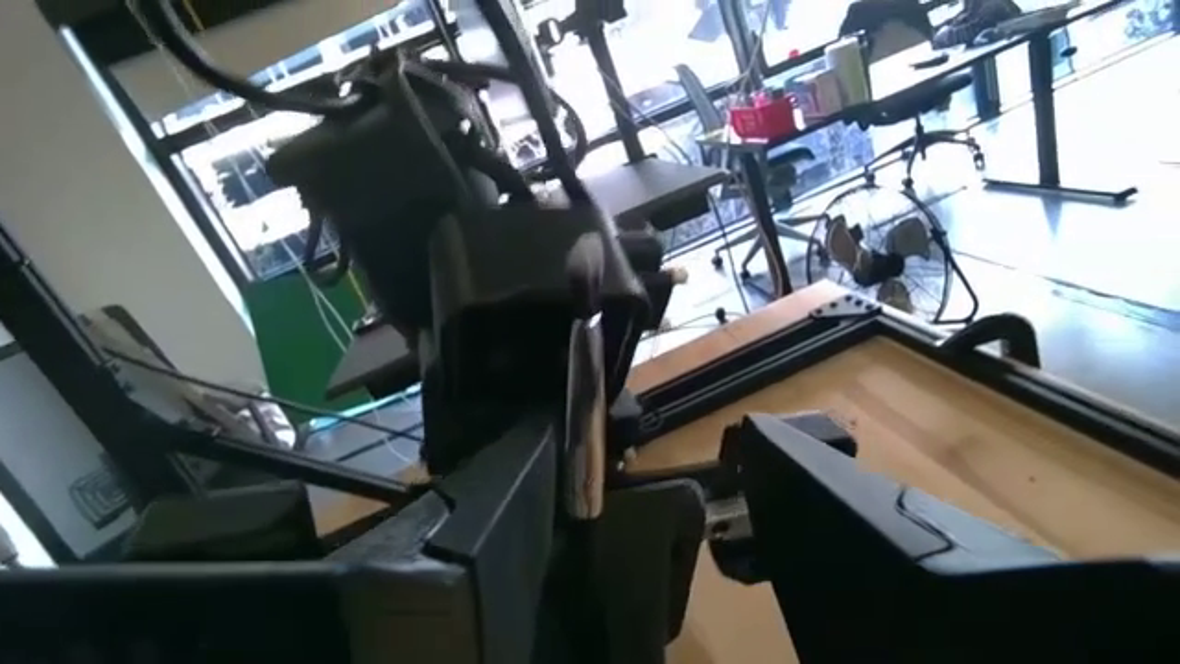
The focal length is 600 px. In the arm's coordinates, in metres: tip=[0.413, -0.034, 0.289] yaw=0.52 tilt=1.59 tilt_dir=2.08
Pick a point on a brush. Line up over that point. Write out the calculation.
Brush: pixel (583, 428)
Going straight down, the gripper lands: below the picture
Error right in the picture ~ -0.014 m
Error up in the picture ~ 0.004 m
Picture right, in the arm's axes = (cos(yaw), sin(yaw)) = (cos(0.52), sin(0.52)) = (0.868, 0.497)
Picture up, in the arm's axes = (-sin(yaw), cos(yaw)) = (-0.497, 0.868)
Move = error right * picture right + error up * picture up = -0.014 * (0.868, 0.497) + 0.004 * (-0.497, 0.868) = (-0.014, -0.003) m
Target = tip + move = (0.413, -0.034) + (-0.014, -0.003) = (0.399, -0.037) m
Distance to move = sqrt((-0.014)**2 + (-0.003)**2) = 0.014 m
Lined up already (within 0.02 m)? 0.014 < 0.02, so yes
